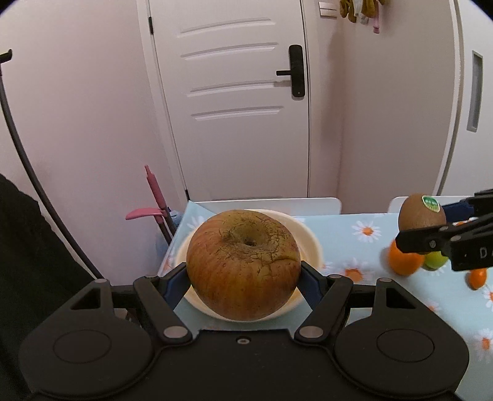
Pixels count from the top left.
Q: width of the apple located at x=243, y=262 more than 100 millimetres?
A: No.
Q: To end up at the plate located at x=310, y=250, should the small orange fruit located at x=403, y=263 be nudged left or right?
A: Left.
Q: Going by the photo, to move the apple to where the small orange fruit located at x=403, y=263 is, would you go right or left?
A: Right.
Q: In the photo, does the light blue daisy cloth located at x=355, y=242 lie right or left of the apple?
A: Right.
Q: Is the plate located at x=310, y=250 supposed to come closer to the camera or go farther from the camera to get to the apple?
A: Closer.
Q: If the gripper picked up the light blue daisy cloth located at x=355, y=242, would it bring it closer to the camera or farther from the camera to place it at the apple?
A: Closer.
